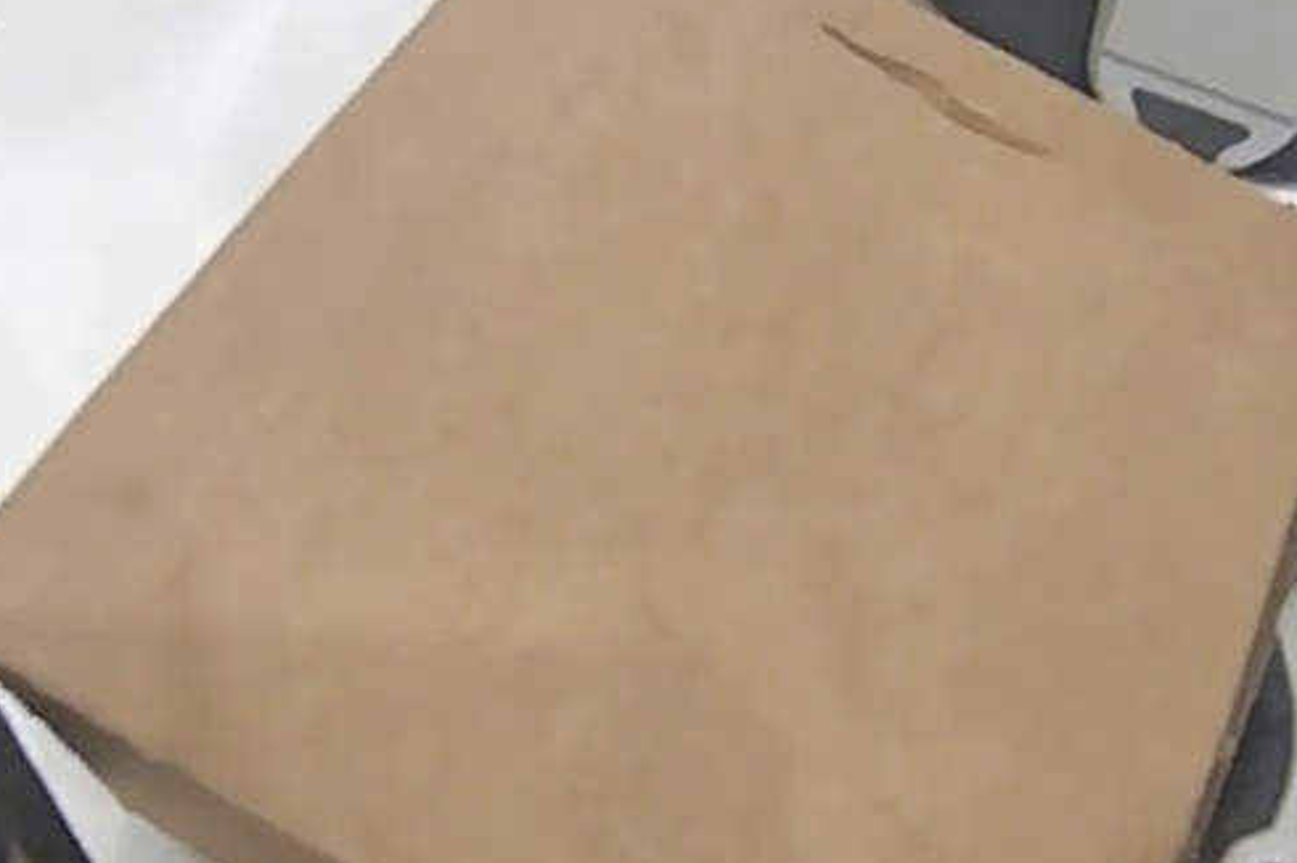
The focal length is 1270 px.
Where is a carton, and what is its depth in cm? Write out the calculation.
Pixel: (657, 512)
Edge pixels: (224, 246), (1207, 798)
Span in the image = √((1207 − 224)² + (798 − 246)²) = 1127 px
Real span ≈ 8.7 cm
Depth = focal length × real span ÷ span in the image = 1270 × 8.7 ÷ 1127 = 9.8 cm
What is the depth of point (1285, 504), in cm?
10.5
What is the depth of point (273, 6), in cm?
19.5
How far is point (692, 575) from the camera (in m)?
0.09
